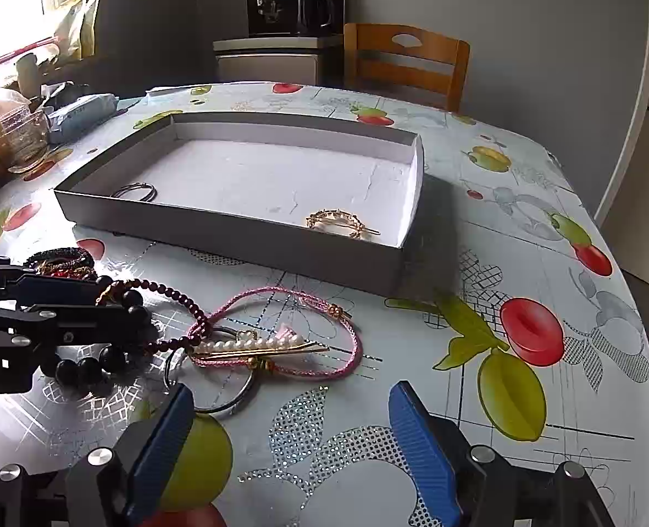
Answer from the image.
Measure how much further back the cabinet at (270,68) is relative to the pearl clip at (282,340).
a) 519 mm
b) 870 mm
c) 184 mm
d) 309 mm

b

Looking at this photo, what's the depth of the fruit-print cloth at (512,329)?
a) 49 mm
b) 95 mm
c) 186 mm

c

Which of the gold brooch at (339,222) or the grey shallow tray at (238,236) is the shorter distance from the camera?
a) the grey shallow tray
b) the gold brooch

a

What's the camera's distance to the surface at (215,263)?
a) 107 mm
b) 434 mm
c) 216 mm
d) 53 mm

c

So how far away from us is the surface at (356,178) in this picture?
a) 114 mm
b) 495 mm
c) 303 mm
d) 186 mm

c

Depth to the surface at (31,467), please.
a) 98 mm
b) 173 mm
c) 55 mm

a

